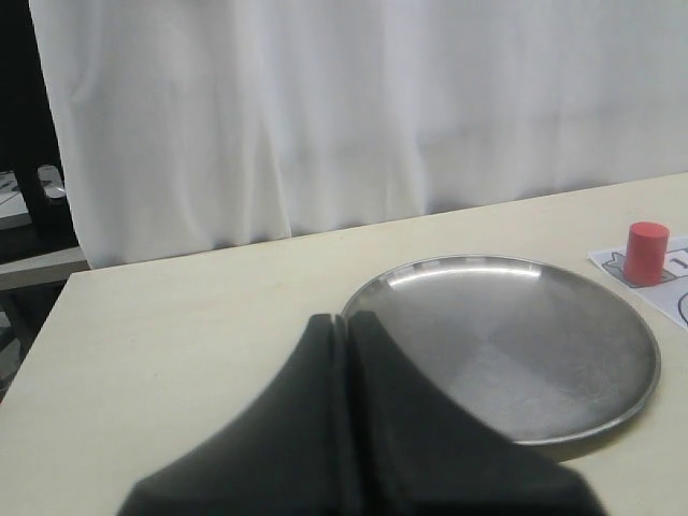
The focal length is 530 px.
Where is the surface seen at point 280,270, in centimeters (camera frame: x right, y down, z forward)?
(-7.3, 4.2, 61.9)

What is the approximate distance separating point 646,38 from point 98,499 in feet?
2.516

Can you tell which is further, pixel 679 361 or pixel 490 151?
pixel 490 151

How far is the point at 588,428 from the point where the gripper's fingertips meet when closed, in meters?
0.300

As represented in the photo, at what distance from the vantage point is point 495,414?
1.223 feet

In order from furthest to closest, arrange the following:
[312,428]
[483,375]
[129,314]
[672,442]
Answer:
[129,314]
[483,375]
[672,442]
[312,428]

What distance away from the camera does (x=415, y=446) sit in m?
0.065

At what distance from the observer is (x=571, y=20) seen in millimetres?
654

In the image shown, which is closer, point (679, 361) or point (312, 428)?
point (312, 428)

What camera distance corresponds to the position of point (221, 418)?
1.330ft

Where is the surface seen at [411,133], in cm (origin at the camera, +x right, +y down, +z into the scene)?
(8.9, -12.8, 67.8)

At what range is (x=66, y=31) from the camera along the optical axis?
1.817 feet

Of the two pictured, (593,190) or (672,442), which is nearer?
(672,442)

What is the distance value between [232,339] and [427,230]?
11.74 inches

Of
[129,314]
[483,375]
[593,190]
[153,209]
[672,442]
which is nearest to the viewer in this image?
[672,442]

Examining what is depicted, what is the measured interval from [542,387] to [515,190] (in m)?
0.407

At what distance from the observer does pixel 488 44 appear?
0.648 meters

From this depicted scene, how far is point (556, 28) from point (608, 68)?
97 millimetres

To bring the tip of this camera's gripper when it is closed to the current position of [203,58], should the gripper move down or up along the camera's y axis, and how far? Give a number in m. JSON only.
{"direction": "up", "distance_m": 0.225}

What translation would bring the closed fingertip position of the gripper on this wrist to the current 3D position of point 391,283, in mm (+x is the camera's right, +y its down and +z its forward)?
(49, 18, 419)

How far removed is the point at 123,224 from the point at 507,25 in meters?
0.525

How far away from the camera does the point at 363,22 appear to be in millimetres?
604

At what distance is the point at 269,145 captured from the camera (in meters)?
0.635

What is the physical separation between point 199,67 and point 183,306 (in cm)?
26.3

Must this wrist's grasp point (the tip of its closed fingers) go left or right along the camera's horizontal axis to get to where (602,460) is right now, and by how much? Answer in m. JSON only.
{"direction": "right", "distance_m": 0.165}

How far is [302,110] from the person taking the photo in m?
0.637

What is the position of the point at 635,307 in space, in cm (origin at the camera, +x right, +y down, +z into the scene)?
(27.1, 6.8, 49.3)
